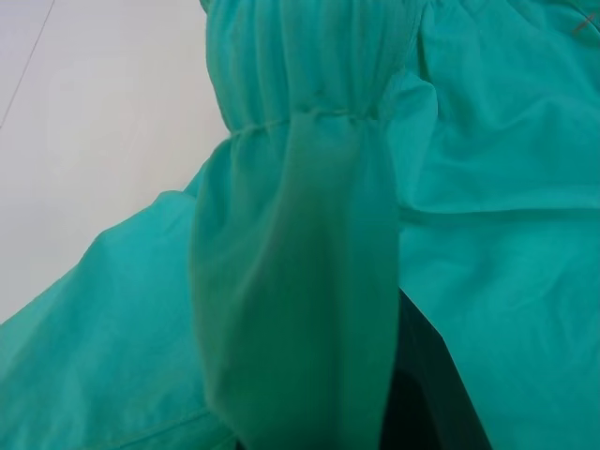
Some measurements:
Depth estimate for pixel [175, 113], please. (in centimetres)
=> 20.4 centimetres
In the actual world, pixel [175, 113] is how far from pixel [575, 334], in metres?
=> 0.207 metres
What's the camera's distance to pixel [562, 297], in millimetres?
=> 124 millimetres
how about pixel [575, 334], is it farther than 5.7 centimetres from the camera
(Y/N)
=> Y
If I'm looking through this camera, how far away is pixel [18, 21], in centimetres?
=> 27.6 centimetres
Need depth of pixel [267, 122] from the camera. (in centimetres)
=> 7.7 centimetres
